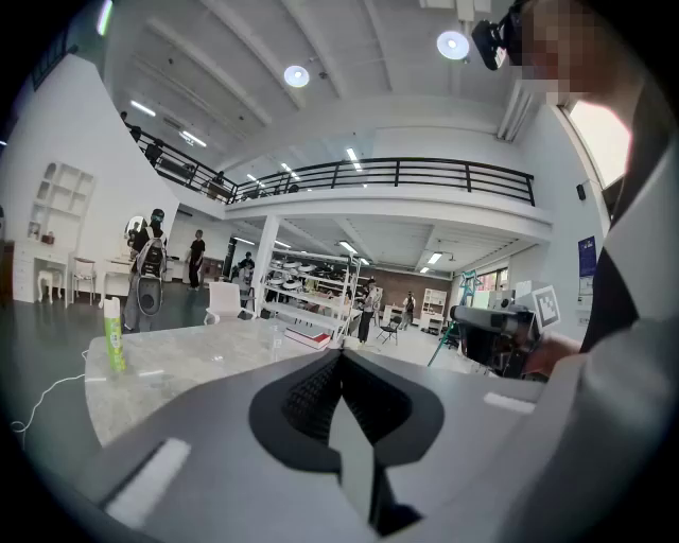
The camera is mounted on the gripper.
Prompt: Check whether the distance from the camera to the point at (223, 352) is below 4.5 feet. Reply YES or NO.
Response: YES

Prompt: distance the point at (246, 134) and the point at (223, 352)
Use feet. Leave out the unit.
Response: 23.9

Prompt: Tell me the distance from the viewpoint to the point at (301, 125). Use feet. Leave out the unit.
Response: 12.3

